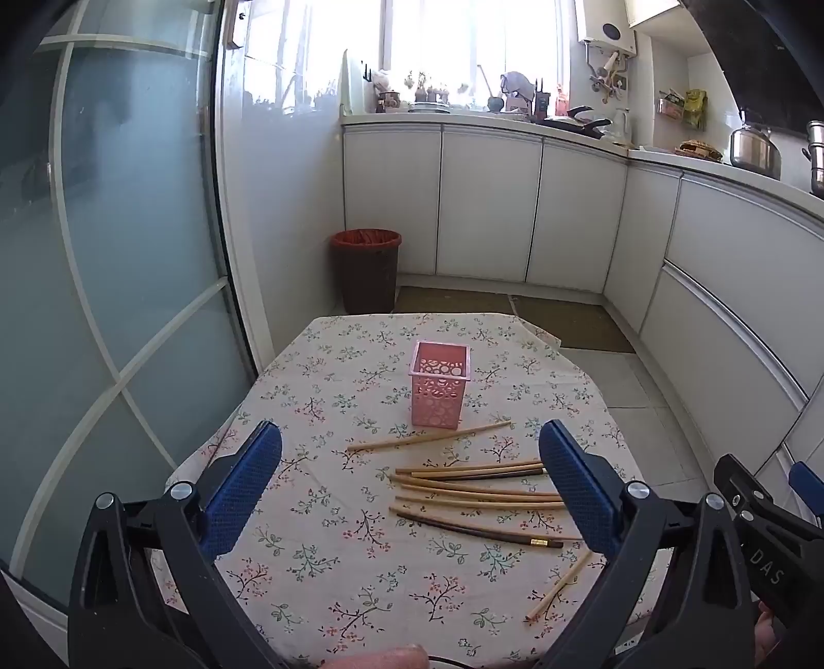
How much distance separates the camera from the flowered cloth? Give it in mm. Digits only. 291
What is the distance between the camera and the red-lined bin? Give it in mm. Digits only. 1108
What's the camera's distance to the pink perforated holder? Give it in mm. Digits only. 402
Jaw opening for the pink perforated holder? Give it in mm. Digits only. 69
